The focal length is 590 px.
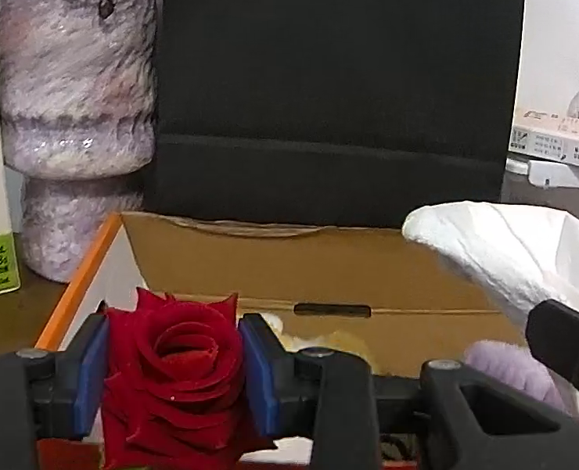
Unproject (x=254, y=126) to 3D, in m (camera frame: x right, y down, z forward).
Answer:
(-0.024, -0.076, 0.404)

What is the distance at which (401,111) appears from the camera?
1.316 feet

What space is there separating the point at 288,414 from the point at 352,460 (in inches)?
1.23

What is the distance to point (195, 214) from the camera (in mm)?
424

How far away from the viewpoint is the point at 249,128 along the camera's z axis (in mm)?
405

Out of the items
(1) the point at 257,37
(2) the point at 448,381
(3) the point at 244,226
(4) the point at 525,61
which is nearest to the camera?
(2) the point at 448,381

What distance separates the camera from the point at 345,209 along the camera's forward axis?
0.426 metres

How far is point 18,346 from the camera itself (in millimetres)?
363

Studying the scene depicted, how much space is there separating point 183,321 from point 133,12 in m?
0.307

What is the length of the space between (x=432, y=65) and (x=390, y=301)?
7.08 inches

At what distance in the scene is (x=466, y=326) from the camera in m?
0.442

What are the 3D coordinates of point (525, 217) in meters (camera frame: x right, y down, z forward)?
(0.084, -0.005, 0.194)

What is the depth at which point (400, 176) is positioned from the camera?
1.371 feet

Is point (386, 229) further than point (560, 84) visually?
No

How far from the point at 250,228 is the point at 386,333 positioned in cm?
12.8

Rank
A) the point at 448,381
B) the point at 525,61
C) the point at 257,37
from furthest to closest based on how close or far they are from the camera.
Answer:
the point at 525,61 → the point at 257,37 → the point at 448,381

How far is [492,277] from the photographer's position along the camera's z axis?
17.5cm

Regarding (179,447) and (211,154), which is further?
(211,154)

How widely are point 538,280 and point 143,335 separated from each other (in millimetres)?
118

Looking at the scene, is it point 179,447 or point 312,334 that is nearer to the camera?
point 179,447

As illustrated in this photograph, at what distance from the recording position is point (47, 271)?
0.441m

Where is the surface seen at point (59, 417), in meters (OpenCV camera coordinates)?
(-0.038, 0.032, 0.091)

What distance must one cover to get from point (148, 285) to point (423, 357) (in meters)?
0.211
